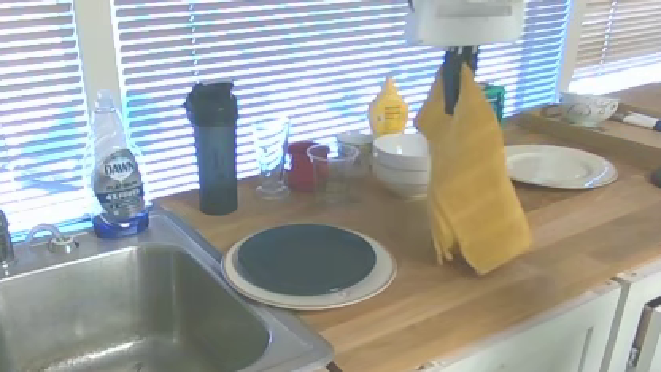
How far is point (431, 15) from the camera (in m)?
0.864
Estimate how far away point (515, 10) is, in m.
0.920
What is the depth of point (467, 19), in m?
0.892
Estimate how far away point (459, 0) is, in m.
0.876
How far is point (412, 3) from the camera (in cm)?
86.2
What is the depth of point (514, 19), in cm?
92.6
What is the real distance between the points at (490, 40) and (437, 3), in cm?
11.5
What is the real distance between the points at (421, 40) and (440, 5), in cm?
5.4
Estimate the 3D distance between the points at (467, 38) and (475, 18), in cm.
3.0
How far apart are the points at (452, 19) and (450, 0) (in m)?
0.026
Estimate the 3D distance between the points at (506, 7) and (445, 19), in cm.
11.2
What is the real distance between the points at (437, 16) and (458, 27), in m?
0.041
